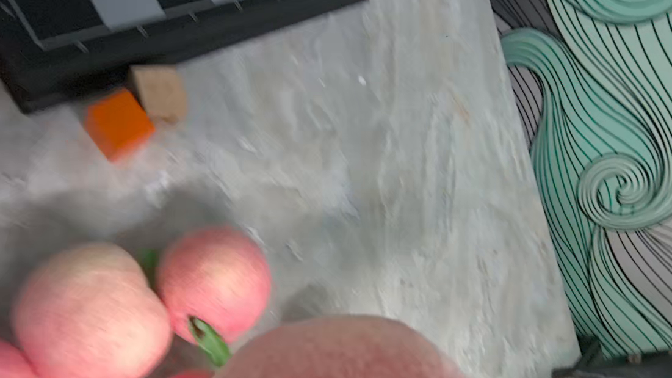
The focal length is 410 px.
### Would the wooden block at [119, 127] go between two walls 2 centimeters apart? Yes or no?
no

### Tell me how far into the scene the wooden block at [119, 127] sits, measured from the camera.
26.4 centimeters

